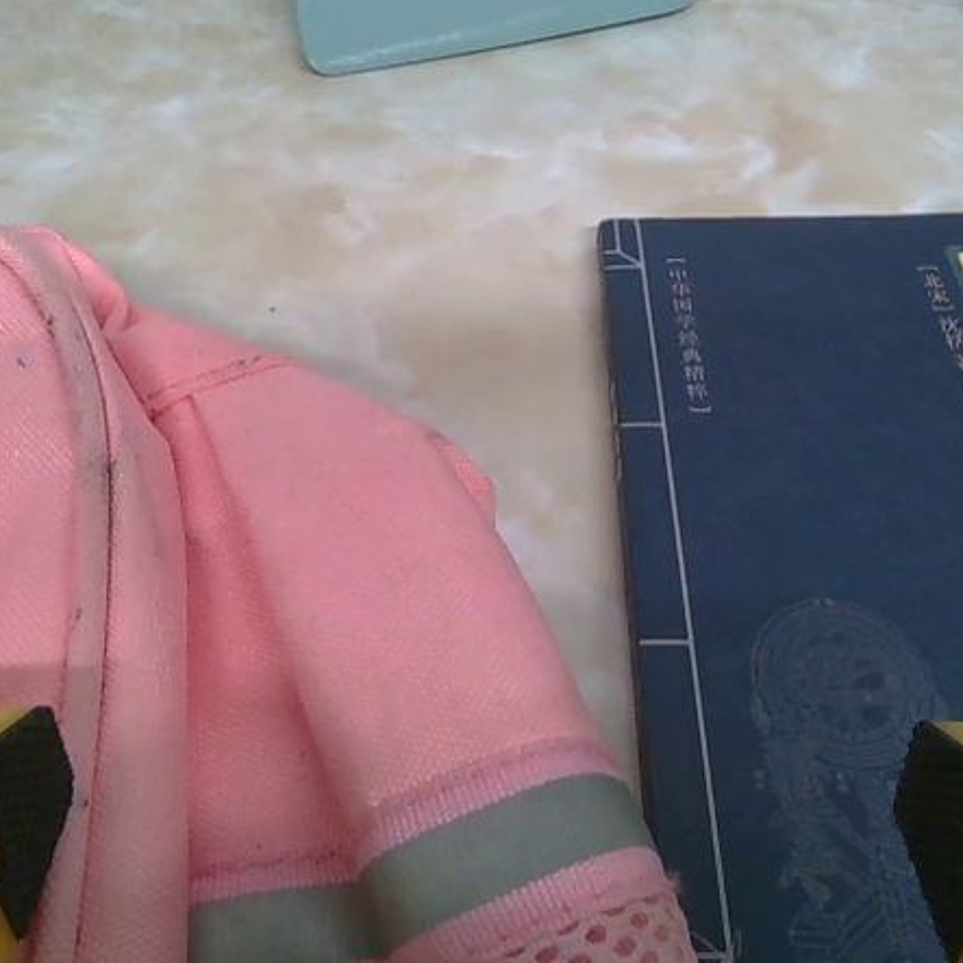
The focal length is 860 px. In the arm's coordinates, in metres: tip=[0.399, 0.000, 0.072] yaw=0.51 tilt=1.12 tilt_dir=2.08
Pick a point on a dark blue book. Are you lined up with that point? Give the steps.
Dark blue book: at (903, 429)
Where the gripper would land, going straight down: (479, 810)
Gap right in the picture ≈ 0.090 m
Gap up in the picture ≈ 0.086 m
Picture right, in the arm's axes = (cos(yaw), sin(yaw)) = (cos(0.51), sin(0.51)) = (0.873, 0.488)
Picture up, in the arm's axes = (-sin(yaw), cos(yaw)) = (-0.488, 0.873)
Move = gap right × picture right + gap up × picture up = 0.090 × (0.873, 0.488) + 0.086 × (-0.488, 0.873) = (0.037, 0.119) m
Target = tip + move = (0.399, 0.000) + (0.037, 0.119) = (0.436, 0.119) m
Distance to move = √(0.037² + 0.119²) = 0.125 m
Lined up (within 0.02 m)? 0.125 ≥ 0.02, so no
